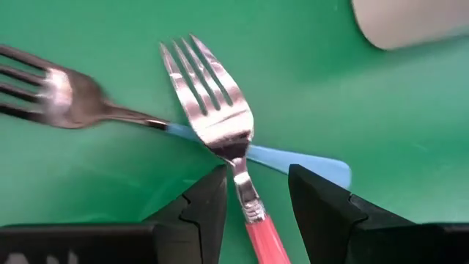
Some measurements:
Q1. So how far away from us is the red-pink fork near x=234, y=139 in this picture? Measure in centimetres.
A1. 11.5 centimeters.

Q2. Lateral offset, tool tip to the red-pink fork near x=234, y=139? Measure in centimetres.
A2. 1.1 centimeters left.

